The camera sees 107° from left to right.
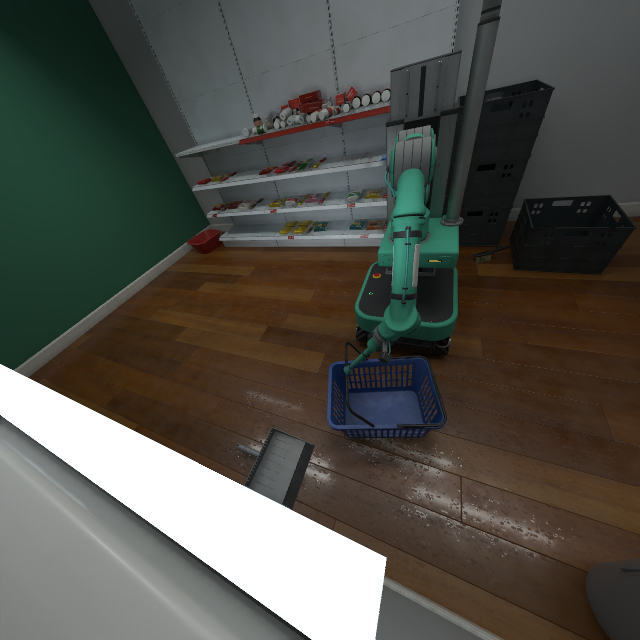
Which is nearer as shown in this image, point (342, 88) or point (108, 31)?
point (342, 88)

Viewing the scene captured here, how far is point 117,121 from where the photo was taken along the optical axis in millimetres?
2187

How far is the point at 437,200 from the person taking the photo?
3.418 ft

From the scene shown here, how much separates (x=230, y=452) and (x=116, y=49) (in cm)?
350.0

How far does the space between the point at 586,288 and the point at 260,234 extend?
8.507ft

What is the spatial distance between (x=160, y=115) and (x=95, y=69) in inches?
19.22

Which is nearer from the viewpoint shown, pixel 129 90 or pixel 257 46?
pixel 257 46

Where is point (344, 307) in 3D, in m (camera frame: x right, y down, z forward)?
(0.173, -0.088, 1.663)

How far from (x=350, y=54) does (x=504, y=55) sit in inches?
36.41

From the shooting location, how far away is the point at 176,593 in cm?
7.0

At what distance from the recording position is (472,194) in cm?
159.2

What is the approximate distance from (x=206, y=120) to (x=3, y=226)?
1.745 meters

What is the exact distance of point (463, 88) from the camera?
61.19 inches

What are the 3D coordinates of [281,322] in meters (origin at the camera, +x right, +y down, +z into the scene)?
(-0.277, 0.018, 1.691)

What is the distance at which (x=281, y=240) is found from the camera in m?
2.469

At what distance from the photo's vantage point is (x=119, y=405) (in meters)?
1.468

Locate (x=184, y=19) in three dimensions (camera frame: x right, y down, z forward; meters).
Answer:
(-0.980, -2.174, 1.703)

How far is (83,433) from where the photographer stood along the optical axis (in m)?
0.141

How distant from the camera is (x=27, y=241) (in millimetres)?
1784

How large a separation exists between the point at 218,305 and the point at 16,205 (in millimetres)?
1552

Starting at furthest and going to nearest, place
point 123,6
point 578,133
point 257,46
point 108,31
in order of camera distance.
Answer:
point 108,31 → point 123,6 → point 257,46 → point 578,133

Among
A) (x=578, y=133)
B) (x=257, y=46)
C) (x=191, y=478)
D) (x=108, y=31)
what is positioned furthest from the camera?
(x=108, y=31)
